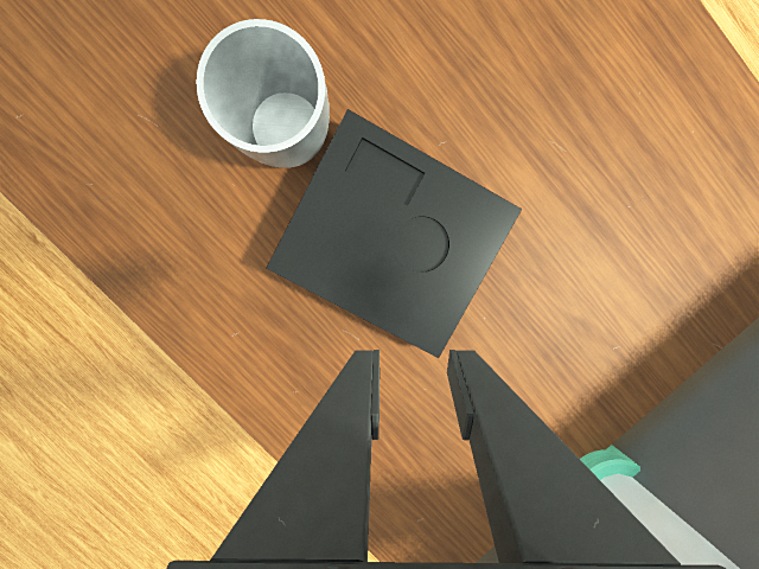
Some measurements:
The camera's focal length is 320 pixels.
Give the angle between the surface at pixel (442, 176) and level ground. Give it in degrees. 0
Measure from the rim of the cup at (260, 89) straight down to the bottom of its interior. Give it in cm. 7.5
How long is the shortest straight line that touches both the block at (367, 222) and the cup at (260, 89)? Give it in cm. 0.7
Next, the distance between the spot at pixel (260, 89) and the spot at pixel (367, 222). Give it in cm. 16.2
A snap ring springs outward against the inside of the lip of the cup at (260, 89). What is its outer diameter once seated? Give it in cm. 8.5
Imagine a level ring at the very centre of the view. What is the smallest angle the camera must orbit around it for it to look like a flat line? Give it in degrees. 85
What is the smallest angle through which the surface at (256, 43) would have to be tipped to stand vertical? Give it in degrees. 1
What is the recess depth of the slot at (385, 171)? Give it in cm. 0.4
